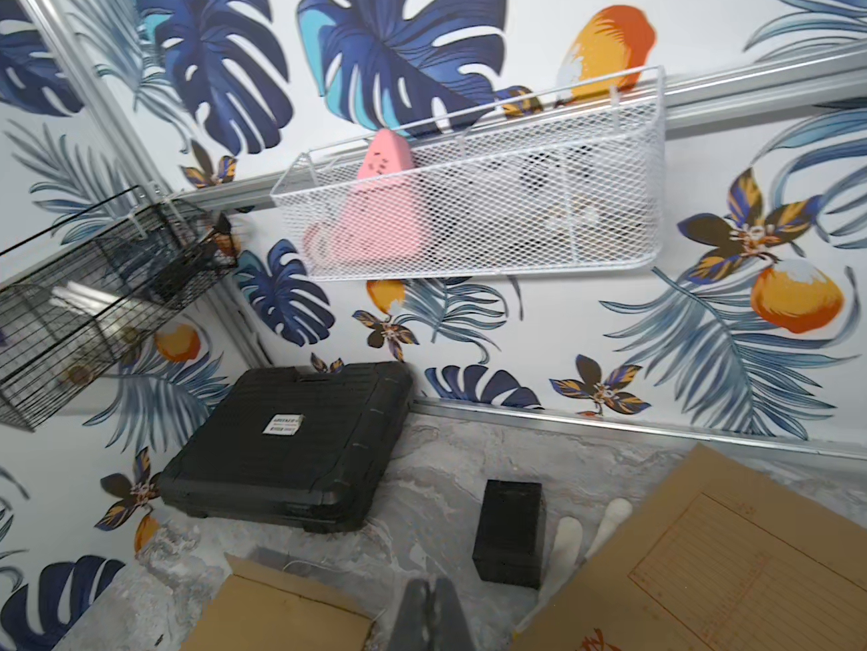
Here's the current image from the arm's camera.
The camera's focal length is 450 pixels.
1. which is tinier in reality, the small black box located at (513, 513) or the black case located at (295, 480)?
(A) the small black box
(B) the black case
(A) the small black box
2. I need the small black box located at (513, 513) at the black case located at (295, 480). Do I move it left or right in the picture?
(A) left
(B) right
(A) left
